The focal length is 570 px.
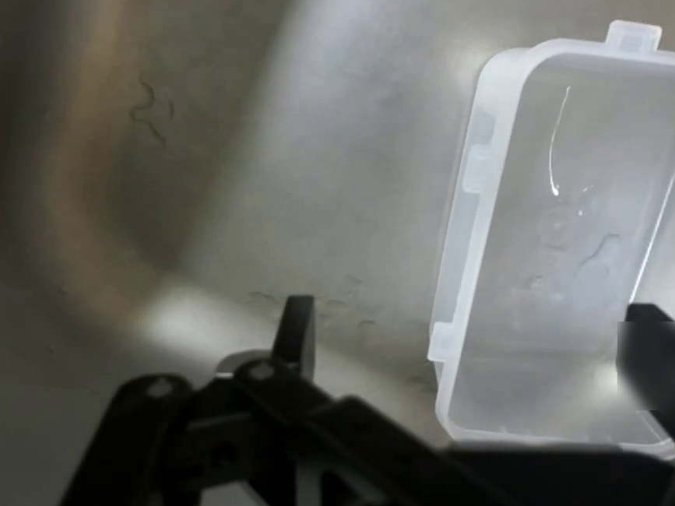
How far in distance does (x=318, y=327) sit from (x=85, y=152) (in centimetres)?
14.8

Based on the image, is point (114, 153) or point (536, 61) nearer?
point (536, 61)

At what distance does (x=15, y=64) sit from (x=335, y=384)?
0.725 ft

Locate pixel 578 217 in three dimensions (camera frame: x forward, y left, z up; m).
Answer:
(0.293, -0.126, 0.019)

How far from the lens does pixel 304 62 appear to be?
0.267 meters

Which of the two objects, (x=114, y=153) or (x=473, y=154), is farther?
(x=114, y=153)

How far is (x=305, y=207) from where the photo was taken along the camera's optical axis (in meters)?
0.295

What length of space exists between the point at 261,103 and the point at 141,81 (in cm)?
5.6

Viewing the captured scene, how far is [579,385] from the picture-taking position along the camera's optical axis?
0.320m

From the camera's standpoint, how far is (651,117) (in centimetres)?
27.2

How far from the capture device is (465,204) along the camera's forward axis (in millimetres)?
225

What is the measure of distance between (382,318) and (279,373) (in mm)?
209

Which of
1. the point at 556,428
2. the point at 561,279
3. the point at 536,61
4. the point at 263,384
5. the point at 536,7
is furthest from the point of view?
the point at 561,279

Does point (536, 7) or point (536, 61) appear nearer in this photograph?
point (536, 61)

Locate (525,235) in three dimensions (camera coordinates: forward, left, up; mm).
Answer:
(297, -99, 9)

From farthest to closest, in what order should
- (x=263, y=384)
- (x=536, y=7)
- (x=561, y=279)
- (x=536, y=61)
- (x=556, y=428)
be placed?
(x=561, y=279) → (x=556, y=428) → (x=536, y=7) → (x=536, y=61) → (x=263, y=384)

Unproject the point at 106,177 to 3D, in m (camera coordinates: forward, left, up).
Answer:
(0.286, 0.113, 0.037)

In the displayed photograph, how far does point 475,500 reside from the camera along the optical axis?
0.073 m

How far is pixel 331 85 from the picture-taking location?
27.1 centimetres

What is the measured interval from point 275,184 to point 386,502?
22.8 cm

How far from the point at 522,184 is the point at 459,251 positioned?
0.252ft

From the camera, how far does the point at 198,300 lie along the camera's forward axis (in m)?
0.315

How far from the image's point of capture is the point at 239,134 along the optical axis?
28.1 cm
